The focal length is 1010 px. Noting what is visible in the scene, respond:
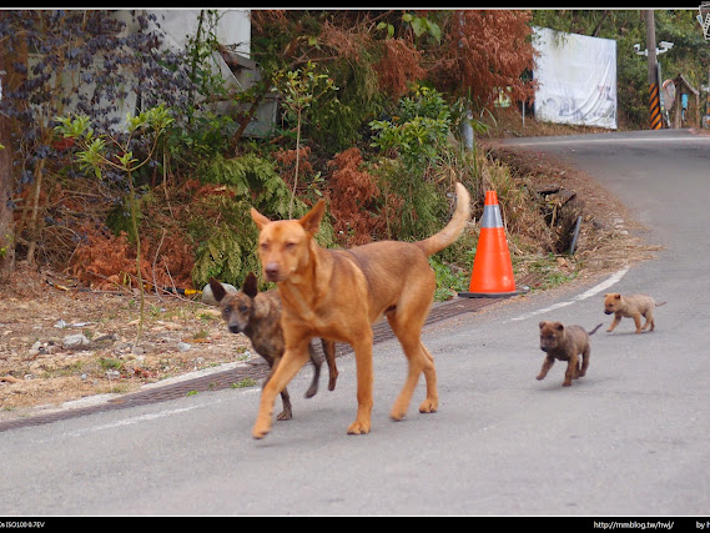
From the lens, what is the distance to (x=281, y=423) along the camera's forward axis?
6946 millimetres

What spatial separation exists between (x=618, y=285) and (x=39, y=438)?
770 centimetres

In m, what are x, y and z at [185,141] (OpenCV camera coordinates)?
(-2.55, -1.88, 15.15)

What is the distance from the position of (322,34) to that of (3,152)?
5.37m

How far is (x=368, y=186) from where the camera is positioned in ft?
50.9

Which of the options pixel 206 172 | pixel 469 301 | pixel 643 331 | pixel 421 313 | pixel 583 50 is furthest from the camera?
pixel 583 50

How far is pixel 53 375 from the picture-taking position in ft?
30.3

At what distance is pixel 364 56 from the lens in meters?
15.8

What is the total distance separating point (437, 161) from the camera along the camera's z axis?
56.4ft

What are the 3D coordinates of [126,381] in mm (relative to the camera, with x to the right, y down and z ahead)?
(-2058, 1035, 9068)

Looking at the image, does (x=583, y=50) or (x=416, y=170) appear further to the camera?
(x=583, y=50)

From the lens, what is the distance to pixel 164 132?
1442 centimetres

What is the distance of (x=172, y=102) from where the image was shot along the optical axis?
1409 cm

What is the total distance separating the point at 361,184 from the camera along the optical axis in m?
15.4

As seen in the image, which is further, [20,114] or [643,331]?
[20,114]

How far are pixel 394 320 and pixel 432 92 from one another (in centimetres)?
1019

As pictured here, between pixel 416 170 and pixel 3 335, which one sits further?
pixel 416 170

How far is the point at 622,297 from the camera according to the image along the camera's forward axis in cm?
943

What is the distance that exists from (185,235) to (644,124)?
1638 inches

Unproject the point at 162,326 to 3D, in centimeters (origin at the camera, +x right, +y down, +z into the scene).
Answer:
(-215, 67, 1125)

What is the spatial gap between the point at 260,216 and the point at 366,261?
0.82m

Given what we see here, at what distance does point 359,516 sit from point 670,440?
6.93ft

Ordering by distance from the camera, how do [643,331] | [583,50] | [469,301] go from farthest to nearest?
[583,50]
[469,301]
[643,331]
